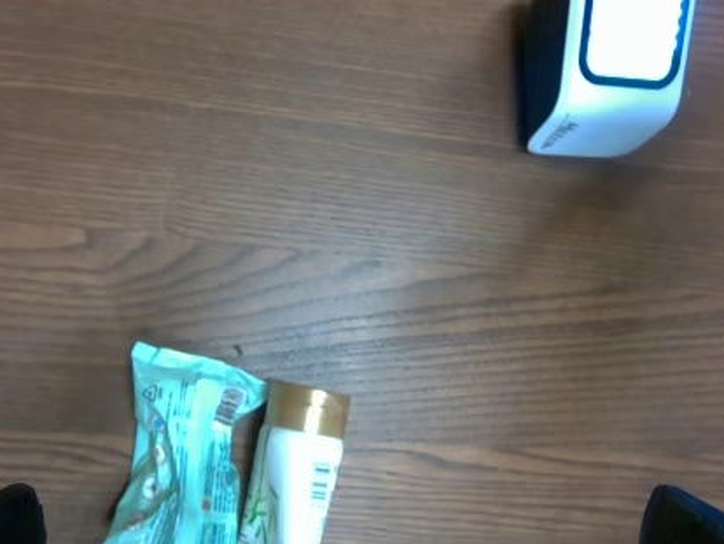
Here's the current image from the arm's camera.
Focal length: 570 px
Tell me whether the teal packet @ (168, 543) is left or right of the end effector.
I'm going with left.

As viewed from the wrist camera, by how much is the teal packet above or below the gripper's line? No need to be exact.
Roughly 17 centimeters down.

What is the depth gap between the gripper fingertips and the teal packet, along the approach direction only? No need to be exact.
The teal packet is 15 centimeters ahead.

